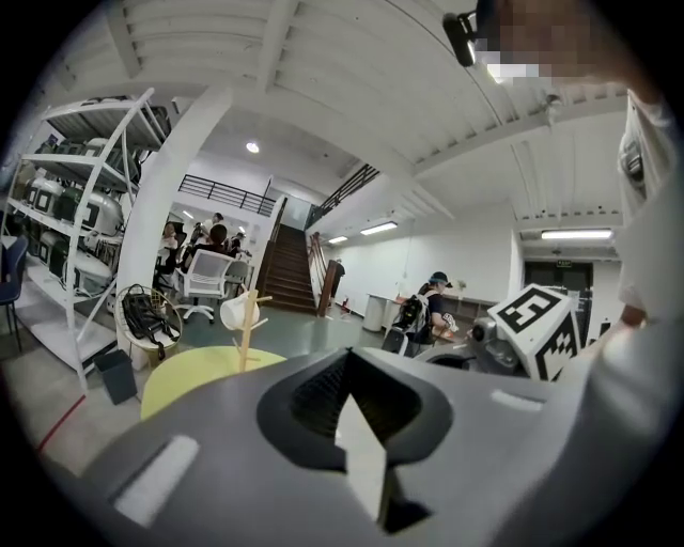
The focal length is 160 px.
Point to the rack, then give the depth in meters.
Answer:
(247,319), 0.415 meters

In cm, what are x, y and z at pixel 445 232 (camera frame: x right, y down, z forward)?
(179.8, -69.7, 253.6)

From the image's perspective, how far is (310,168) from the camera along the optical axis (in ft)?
18.621

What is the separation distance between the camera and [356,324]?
11.116 ft

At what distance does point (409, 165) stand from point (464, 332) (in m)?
2.381

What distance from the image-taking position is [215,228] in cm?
143.5

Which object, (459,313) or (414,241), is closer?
(459,313)

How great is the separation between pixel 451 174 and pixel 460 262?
1.314 m

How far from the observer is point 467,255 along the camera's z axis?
213.2 cm

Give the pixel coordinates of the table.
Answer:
[197,377]

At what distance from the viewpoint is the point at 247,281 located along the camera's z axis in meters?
2.660

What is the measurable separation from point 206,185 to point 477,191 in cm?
768.9

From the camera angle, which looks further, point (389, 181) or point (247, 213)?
point (247, 213)

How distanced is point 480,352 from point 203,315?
236.0 centimetres

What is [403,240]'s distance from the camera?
11.078 feet

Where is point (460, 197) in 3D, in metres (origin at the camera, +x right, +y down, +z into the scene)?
(1.826, -1.169, 2.070)

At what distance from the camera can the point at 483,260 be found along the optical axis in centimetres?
190.3

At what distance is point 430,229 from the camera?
2.818 metres

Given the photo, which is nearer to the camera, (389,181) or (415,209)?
(389,181)
